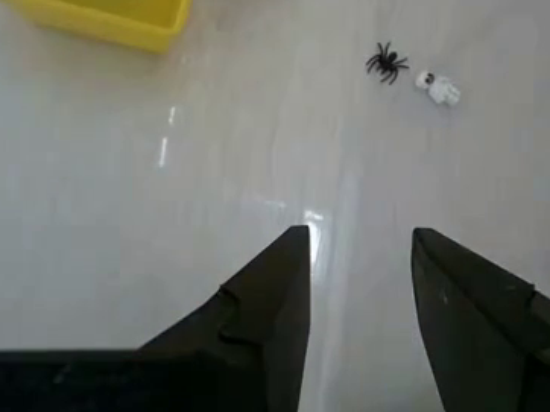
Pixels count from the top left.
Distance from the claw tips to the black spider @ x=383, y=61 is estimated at 27.2 cm.
